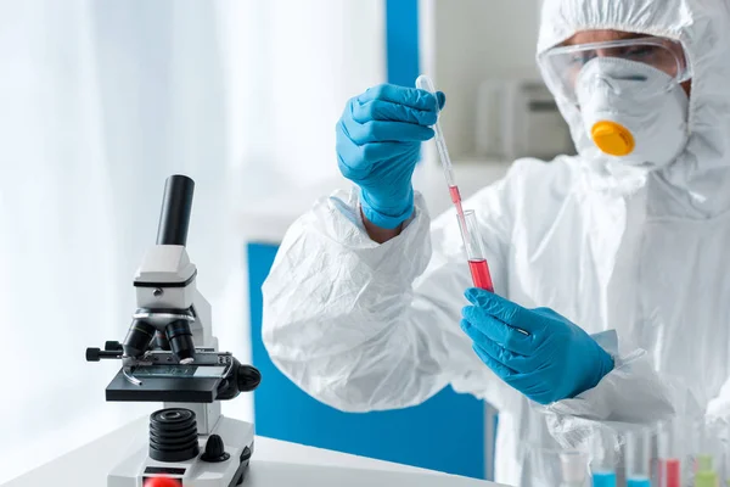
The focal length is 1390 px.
Wider than 3 centimeters? I mean the test tube @ (475, 251). Write 1 for yes and 0 for no.
Answer: 0
What is the real-world size of the pipette @ (455, 199) at its longest? No need to be exact.
Answer: 19 centimeters or so.
Compute the norm of the vector from the protective goggles @ (622, 49) to the pipette @ (455, 199). No need to be exact.
Answer: Best guess: 26 centimeters.
Depth reading at the test tube @ (475, 251)? No need to be exact.
Answer: Maybe 118 centimeters.
